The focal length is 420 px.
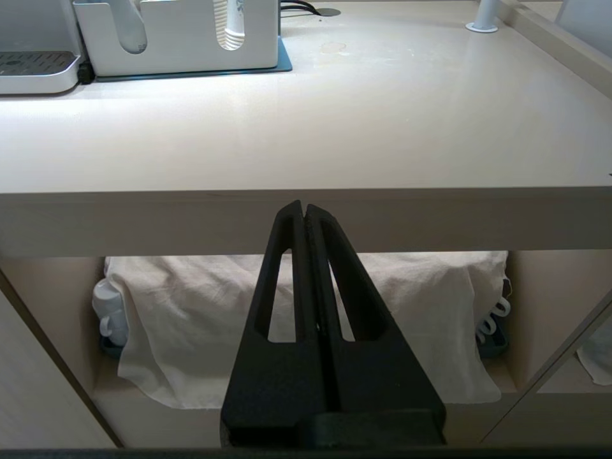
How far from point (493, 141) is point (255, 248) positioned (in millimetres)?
302

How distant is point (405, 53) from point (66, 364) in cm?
75.5

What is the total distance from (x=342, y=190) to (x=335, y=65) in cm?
32.2

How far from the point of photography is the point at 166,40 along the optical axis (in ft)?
1.89

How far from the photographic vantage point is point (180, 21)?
0.56 metres

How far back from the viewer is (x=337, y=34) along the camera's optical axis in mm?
766

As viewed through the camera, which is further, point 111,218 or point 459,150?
point 459,150

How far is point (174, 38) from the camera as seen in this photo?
0.58 meters

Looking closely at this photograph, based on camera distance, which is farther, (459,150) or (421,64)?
(421,64)

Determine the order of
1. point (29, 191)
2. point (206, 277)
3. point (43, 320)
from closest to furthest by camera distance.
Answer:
point (29, 191), point (43, 320), point (206, 277)

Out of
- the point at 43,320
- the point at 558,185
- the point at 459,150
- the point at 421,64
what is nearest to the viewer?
the point at 558,185

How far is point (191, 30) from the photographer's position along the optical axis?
573mm

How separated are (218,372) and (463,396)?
17.97 inches

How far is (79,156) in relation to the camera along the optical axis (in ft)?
1.45

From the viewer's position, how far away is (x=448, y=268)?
0.73 m

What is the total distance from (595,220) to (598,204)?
0.03 m

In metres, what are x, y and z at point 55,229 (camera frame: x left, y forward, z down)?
(0.272, 0.428, -0.001)

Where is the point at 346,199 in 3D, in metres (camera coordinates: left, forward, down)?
(-0.040, 0.428, -0.031)

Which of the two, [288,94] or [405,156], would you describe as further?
[288,94]

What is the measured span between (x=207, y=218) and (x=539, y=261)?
59.3 centimetres

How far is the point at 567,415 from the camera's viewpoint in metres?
0.88

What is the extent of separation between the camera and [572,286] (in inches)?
26.18

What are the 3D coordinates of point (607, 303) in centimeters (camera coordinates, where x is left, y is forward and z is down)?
(-42.2, 61.8, 10.5)
